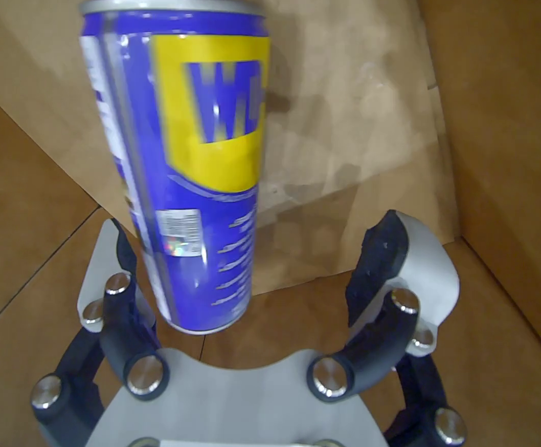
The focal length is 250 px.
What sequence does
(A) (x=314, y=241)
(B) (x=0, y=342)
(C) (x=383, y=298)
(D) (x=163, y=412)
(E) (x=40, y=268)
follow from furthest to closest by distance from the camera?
1. (A) (x=314, y=241)
2. (E) (x=40, y=268)
3. (B) (x=0, y=342)
4. (C) (x=383, y=298)
5. (D) (x=163, y=412)

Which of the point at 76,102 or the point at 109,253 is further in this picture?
the point at 76,102

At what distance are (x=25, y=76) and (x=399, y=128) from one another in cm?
21.0

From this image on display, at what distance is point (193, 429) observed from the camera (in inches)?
2.07

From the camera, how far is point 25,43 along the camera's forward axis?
0.101 metres

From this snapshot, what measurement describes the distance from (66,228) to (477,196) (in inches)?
9.63

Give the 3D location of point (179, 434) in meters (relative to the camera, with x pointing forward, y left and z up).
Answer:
(0.052, 0.020, -0.046)

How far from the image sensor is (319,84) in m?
0.116

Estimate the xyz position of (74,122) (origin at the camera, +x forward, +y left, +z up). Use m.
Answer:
(0.130, 0.119, 0.061)

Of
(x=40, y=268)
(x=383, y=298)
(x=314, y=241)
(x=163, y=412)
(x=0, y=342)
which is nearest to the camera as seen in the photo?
(x=163, y=412)

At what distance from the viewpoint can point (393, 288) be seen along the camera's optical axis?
0.076m

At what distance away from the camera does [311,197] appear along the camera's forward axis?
15.9 cm

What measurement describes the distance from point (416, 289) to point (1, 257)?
183 millimetres

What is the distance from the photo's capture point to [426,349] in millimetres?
74

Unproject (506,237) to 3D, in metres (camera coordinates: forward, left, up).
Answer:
(0.123, -0.118, -0.007)

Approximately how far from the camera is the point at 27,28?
96 millimetres

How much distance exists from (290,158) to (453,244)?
13.5 cm

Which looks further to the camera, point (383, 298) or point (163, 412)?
point (383, 298)

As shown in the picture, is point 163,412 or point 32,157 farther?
point 32,157

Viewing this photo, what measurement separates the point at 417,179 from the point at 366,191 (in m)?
0.031

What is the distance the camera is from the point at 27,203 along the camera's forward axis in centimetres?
12.5

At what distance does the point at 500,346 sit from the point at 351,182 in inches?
4.56

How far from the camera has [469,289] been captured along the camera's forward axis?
154 mm
